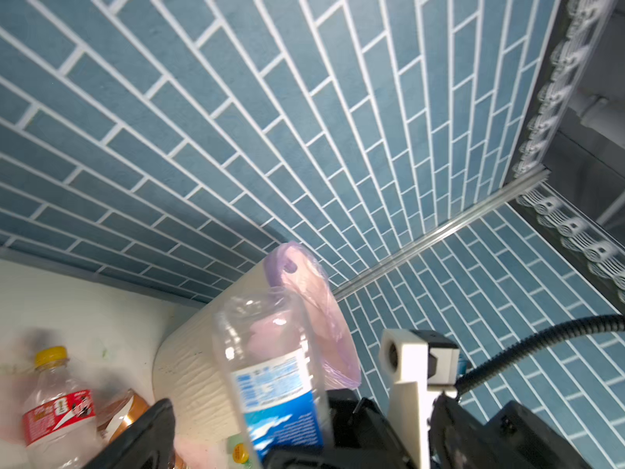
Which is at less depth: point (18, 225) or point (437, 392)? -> Looks like point (437, 392).
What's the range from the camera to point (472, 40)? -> Point (472, 40) sits about 42.9 cm away.
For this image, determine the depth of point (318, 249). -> I'd say 70.5 cm.
